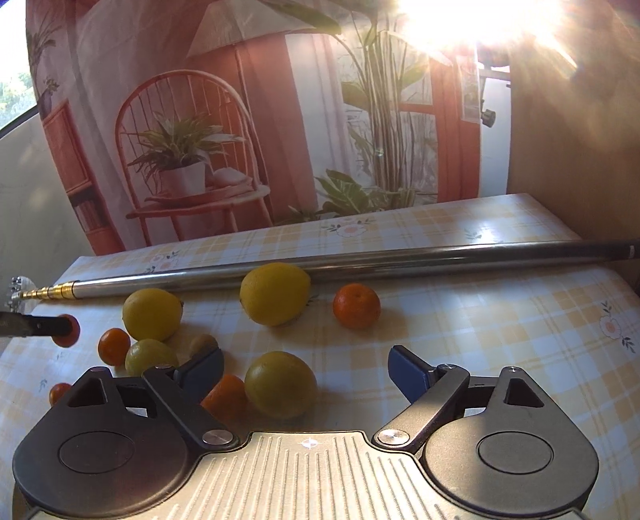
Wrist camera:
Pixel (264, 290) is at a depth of 243 mm.
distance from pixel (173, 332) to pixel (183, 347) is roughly 18 mm
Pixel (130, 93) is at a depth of 545 mm.
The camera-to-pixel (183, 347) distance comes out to 267 mm.
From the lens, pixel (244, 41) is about 466 mm away.
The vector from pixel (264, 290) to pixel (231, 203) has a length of 545 mm.
